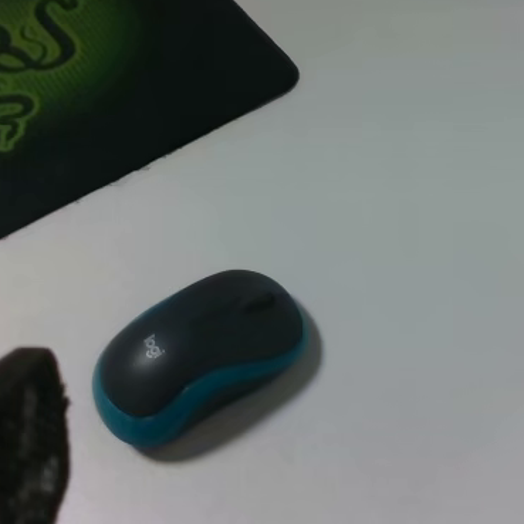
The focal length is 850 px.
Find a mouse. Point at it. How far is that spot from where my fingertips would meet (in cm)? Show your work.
Where the fingertips would meet: pixel (392, 408), depth ≈ 12.0 cm
Mouse: pixel (203, 372), depth ≈ 36.8 cm
Ahead = object depth - fingertip depth = 36.8 - 12.0 = 24.8 cm
Right of the fingertips ≈ -7.1 cm
Down from the fingertips ≈ 4.8 cm
Distance = √(ahead² + right² + down²) = √(24.8² + (-7.1)² + 4.8²) = 26.2 cm
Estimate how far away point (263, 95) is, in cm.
51.1
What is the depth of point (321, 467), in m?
0.372
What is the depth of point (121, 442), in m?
0.386
